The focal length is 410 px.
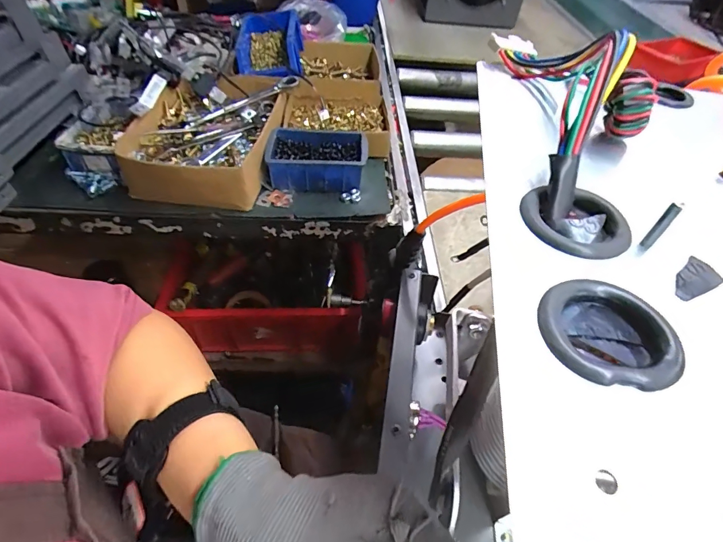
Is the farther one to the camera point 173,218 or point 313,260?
point 313,260

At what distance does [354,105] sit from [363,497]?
2.140 feet

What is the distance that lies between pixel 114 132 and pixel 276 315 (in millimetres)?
398

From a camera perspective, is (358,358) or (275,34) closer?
(275,34)

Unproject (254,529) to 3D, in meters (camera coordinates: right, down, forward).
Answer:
(-0.048, 0.116, 0.183)

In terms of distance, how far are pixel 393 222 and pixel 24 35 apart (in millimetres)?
548

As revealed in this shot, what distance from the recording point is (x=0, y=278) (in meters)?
0.198

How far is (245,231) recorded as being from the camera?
1.847 feet

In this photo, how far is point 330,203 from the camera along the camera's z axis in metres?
0.585

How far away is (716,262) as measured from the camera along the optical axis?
153 mm

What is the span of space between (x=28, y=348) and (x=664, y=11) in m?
2.067

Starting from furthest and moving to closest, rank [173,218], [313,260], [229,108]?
1. [313,260]
2. [229,108]
3. [173,218]

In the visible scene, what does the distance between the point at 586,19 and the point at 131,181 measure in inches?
67.11

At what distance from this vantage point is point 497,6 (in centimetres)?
109.9

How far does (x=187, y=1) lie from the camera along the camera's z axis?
1.600 metres

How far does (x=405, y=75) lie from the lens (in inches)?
38.09

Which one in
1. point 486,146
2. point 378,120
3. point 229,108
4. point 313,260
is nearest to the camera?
point 486,146

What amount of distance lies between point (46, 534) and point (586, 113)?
28.6 centimetres

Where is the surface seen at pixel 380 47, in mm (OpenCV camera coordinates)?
(50, -574, 1045)

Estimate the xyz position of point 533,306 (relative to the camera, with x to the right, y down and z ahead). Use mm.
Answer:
(56, 11, 133)

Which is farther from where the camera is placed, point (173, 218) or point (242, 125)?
point (242, 125)

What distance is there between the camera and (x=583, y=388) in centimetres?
11.3

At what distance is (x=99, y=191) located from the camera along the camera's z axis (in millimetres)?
543
